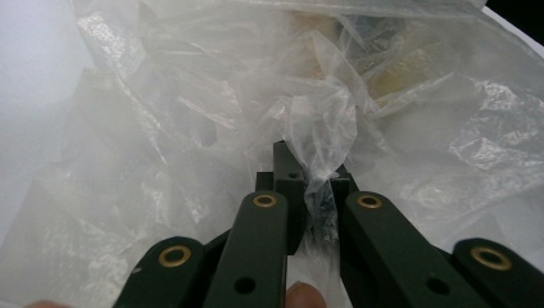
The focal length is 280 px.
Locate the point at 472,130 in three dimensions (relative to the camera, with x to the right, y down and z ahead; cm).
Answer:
(13.3, -1.6, 18.3)

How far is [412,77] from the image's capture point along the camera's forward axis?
190 millimetres

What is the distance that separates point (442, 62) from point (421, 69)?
0.054 feet

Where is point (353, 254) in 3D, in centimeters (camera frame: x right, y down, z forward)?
(2.1, 2.6, 7.2)

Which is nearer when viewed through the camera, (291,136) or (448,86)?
(291,136)

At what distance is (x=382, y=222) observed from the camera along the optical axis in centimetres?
6.5

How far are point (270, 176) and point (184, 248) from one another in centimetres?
4.1

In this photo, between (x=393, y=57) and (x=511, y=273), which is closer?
(x=511, y=273)

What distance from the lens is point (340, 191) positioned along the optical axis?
82 mm

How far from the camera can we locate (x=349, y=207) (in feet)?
0.232

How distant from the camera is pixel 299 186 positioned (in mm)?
81

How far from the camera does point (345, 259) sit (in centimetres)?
7.6

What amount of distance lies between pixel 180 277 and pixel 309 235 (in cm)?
4.4

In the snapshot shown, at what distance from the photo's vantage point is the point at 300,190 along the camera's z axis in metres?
0.081

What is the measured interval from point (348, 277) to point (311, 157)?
0.122 ft

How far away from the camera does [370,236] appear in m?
0.060

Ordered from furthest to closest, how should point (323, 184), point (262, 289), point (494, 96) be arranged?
point (494, 96), point (323, 184), point (262, 289)

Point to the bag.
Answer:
(193,128)
